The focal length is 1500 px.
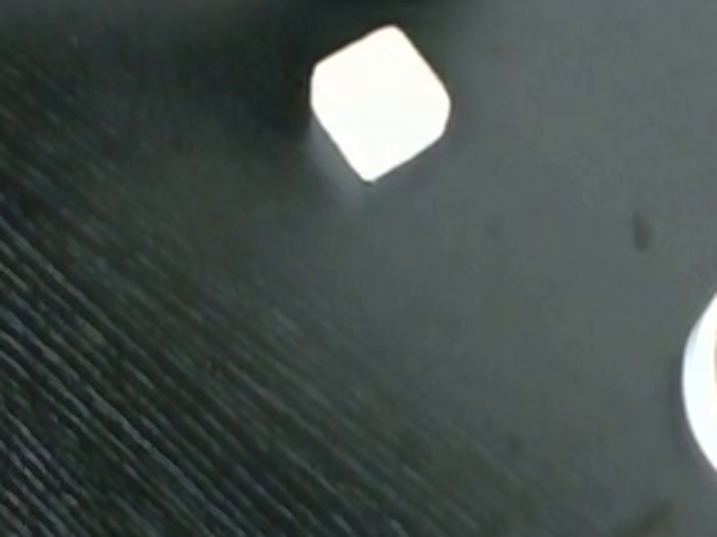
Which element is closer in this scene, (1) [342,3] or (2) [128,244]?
(2) [128,244]

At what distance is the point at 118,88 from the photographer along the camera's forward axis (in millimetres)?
519

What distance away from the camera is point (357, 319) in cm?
49.5

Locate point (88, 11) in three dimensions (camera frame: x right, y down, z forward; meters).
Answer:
(-0.093, -0.088, 0.529)

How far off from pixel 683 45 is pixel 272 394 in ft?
0.653

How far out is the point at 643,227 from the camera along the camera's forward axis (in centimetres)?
51.9

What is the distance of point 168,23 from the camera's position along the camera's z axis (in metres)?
0.530

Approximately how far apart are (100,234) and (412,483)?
131 millimetres

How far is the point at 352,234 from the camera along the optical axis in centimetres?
50.7

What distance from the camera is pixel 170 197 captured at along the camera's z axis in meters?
0.505

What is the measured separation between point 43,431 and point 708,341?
0.214 m

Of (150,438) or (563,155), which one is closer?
(150,438)

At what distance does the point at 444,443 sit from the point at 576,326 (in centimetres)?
6.2

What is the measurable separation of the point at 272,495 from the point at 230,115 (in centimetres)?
13.4

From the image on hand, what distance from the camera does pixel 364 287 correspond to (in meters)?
0.500

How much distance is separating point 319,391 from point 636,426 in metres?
0.105

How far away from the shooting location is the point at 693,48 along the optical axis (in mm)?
549

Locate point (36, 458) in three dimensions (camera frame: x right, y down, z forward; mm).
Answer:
(-100, 59, 467)

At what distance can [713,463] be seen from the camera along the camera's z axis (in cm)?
48.8

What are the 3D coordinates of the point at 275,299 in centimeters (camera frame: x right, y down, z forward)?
(-2.7, 1.0, 49.5)

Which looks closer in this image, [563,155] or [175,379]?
[175,379]
